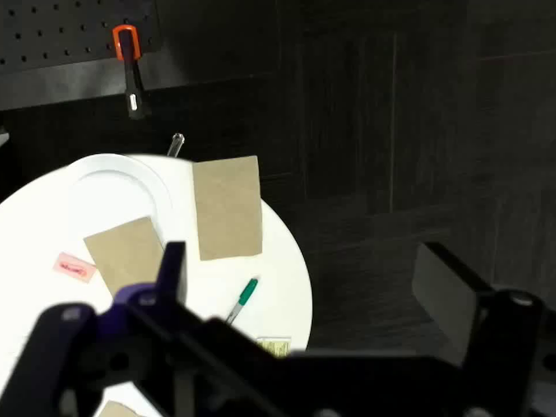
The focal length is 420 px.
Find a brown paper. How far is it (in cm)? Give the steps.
Location: (225, 178)
Edge pixels: (224, 159), (233, 256)
Apparent size = √((233 − 224)² + (256 − 159)²) = 97 px
True size ≈ 16.1 cm
Distance from the camera = focal length × true size ÷ apparent size = 420 × 16.1 ÷ 97 = 69.7 cm
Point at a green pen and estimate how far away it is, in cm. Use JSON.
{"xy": [251, 285], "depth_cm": 72.5}
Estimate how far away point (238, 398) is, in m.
0.079
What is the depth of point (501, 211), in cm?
163.9
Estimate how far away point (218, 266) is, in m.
0.708
